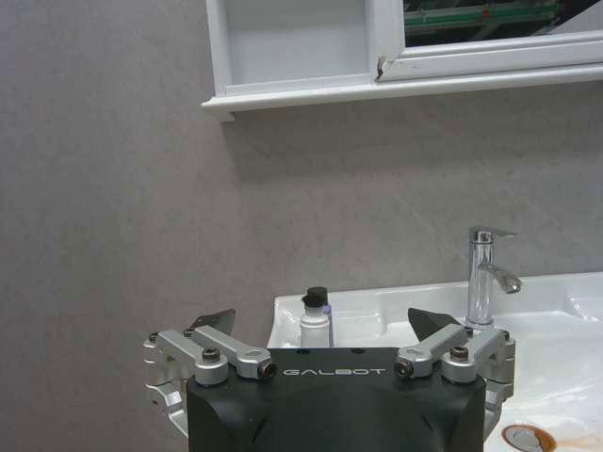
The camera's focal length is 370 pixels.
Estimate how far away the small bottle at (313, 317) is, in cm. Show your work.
True size ~ 3.9 cm
Opposite edges: (300, 318), (329, 317)
Size in the image = sqrt((329 - 300)**2 + (318 - 317)**2) = 29 px
Depth = focal length * true size / size in the image = 370 * 3.9 / 29 = 49.8 cm
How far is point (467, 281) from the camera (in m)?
0.76
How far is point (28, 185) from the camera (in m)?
0.76
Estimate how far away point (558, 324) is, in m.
0.69
